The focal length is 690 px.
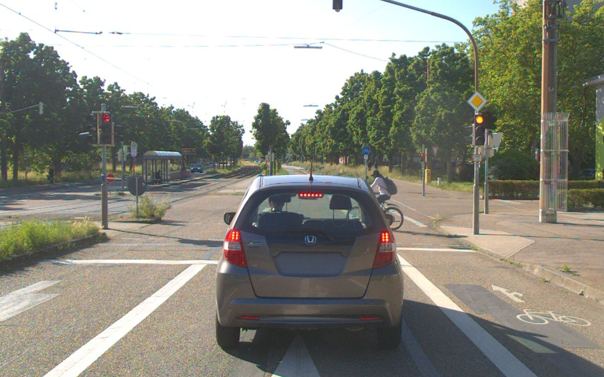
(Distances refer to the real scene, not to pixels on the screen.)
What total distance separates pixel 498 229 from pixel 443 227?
210cm

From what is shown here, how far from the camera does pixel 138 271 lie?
11.0 metres

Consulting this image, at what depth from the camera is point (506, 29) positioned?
5466 cm

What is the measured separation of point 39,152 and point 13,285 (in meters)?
70.7

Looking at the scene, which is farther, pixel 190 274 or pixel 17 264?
pixel 17 264

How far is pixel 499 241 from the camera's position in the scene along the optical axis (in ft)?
54.7

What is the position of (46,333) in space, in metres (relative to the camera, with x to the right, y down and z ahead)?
(-2.47, 1.35, 6.80)

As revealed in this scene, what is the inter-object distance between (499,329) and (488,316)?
0.59 metres

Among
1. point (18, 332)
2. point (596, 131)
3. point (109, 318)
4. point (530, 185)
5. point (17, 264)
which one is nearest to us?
point (18, 332)

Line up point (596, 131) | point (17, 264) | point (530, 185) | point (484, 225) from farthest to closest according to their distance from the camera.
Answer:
point (596, 131), point (530, 185), point (484, 225), point (17, 264)

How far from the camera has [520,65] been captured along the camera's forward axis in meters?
54.9

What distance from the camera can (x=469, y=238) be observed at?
1781 centimetres

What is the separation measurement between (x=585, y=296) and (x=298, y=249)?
5223 millimetres

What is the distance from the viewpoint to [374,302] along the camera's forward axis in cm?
569

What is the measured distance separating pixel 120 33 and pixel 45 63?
5176 centimetres

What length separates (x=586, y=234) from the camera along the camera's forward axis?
1746 centimetres

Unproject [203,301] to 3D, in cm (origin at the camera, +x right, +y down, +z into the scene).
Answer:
(-120, 132, 848)

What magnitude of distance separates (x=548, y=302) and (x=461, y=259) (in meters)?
4.29

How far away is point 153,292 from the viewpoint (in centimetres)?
906

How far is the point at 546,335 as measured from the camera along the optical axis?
6813 mm

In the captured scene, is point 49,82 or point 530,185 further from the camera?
point 49,82

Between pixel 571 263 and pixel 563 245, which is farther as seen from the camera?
pixel 563 245

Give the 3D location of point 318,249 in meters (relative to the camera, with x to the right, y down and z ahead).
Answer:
(0.14, 0.50, 5.83)
